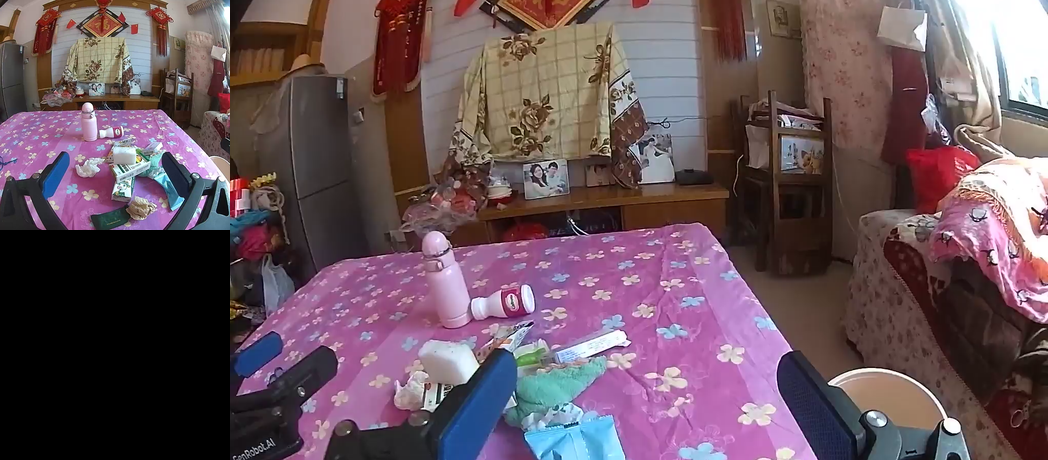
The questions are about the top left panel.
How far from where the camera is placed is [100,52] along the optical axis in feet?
4.809

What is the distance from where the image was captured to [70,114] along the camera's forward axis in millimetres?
781

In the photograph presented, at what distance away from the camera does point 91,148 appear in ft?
1.405

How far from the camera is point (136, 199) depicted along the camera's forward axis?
189 mm

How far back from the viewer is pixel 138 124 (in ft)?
2.121

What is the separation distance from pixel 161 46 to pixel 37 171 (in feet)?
7.247

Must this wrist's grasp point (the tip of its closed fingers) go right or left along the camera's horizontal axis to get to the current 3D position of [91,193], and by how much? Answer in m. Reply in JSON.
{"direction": "left", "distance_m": 0.064}

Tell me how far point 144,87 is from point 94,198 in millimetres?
1852

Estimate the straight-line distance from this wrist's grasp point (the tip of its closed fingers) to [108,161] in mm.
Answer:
253

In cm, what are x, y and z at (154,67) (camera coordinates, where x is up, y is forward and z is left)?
(86.1, 170.8, -70.1)

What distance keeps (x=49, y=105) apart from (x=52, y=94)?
15.9 centimetres

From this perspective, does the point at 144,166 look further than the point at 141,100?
No

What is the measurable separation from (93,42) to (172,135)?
1645 millimetres

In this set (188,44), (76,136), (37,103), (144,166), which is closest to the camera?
(144,166)

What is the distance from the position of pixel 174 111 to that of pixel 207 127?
2.088 ft

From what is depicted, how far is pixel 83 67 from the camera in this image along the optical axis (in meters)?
1.546

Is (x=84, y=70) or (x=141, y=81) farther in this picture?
(x=141, y=81)

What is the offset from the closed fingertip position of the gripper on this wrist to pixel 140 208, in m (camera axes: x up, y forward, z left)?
(-0.154, 0.033, -0.055)

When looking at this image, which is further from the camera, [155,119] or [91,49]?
[91,49]

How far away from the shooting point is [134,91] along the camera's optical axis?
5.909 feet

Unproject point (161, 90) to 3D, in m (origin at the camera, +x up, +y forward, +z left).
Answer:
(0.441, 1.781, -0.817)

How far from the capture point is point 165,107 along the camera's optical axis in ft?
5.706

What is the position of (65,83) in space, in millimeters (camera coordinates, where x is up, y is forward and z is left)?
(503, 1502, 754)

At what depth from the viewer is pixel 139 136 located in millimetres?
521

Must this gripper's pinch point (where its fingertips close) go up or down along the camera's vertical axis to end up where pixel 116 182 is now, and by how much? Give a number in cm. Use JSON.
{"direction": "down", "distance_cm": 12.8}

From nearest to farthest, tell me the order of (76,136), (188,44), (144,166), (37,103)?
(144,166) → (76,136) → (188,44) → (37,103)

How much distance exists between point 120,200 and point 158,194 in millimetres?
109
